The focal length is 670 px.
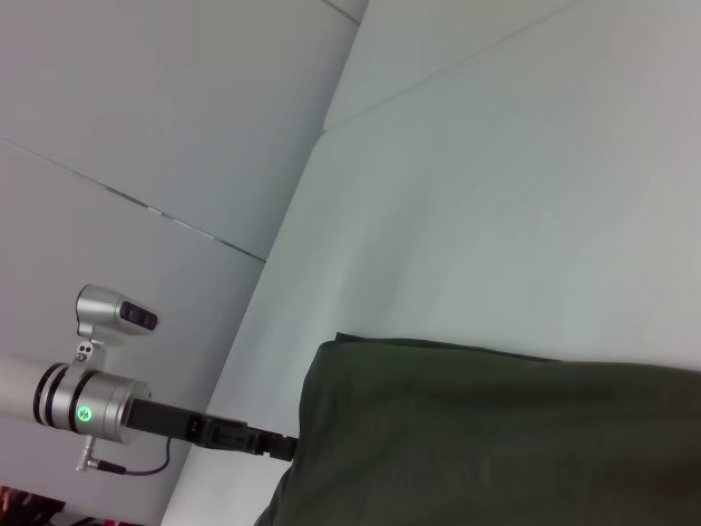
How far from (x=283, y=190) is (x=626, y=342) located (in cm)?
75.4

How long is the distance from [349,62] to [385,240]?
1.502ft

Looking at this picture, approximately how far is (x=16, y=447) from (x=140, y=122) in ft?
1.55

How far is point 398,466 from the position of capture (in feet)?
1.54

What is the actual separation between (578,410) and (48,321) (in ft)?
2.57

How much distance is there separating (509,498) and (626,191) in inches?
7.83

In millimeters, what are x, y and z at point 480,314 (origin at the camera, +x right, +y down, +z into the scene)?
(95, 38, 492)

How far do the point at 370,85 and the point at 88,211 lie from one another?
0.43 meters

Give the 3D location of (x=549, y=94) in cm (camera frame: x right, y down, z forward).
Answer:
(15.7, -13.3, 53.6)

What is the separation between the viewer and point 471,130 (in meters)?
0.62

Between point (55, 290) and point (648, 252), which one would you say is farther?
point (55, 290)

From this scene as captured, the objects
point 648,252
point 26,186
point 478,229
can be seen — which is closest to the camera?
point 648,252

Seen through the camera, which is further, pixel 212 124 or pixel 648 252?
pixel 212 124

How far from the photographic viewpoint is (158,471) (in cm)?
96.3

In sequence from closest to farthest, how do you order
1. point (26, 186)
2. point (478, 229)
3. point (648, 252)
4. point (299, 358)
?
point (648, 252), point (478, 229), point (299, 358), point (26, 186)

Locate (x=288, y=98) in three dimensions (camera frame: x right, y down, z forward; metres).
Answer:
(-0.097, -0.255, 1.053)

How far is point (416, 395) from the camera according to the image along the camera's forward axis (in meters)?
0.48

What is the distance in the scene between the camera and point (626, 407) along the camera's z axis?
12.93 inches

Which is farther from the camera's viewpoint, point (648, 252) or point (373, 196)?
point (373, 196)

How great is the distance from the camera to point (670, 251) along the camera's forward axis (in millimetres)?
372

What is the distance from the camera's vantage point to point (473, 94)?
0.65 m

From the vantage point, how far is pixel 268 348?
0.83 metres

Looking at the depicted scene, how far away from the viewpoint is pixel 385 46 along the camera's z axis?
932 millimetres
